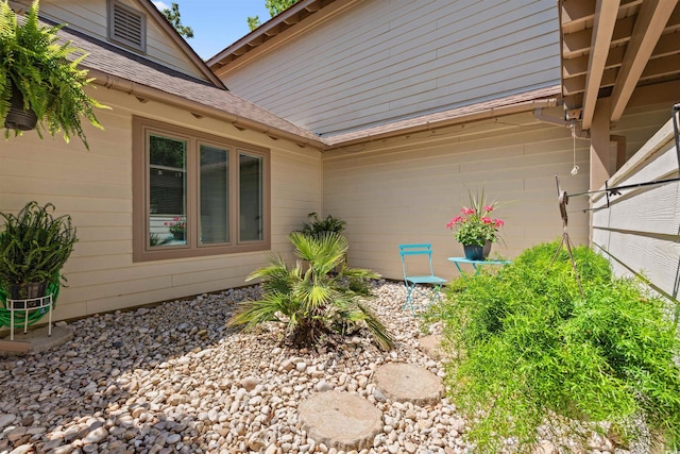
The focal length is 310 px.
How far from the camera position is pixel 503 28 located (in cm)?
498

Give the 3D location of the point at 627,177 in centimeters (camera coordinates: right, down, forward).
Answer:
(190, -33, 205)

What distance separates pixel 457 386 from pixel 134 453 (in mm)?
1737

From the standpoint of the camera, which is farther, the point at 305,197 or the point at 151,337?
the point at 305,197

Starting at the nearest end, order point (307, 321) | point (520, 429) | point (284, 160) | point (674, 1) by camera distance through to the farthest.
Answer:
point (520, 429), point (674, 1), point (307, 321), point (284, 160)

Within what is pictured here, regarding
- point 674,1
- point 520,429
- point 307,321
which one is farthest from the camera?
point 307,321

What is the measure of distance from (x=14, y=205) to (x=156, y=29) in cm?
420

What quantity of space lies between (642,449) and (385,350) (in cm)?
199

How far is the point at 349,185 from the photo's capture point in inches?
255

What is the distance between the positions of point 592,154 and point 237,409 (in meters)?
4.20

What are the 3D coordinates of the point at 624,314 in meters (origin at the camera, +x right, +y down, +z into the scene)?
(0.90, 0.28, 0.99)

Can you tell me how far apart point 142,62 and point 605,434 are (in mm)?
6698

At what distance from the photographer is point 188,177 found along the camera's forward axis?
4543mm

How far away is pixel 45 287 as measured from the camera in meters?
2.88

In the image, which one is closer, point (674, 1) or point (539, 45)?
point (674, 1)

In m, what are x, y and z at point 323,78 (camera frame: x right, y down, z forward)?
(-0.38, -3.43, 7.16)

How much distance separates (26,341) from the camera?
2.82 metres

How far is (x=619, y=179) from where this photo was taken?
233 cm

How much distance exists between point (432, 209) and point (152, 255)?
4354mm

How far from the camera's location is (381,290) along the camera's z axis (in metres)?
5.13

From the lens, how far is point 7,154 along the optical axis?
3107 millimetres

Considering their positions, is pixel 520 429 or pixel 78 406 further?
pixel 78 406

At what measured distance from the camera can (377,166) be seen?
6.09 metres
